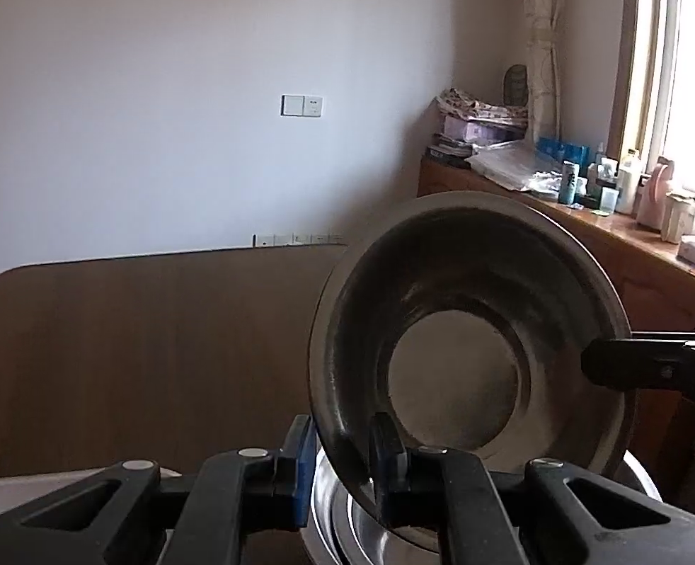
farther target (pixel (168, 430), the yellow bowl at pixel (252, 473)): No yellow bowl in view.
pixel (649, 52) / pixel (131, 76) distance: 6.3 feet.
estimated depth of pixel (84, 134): 5.7 feet.
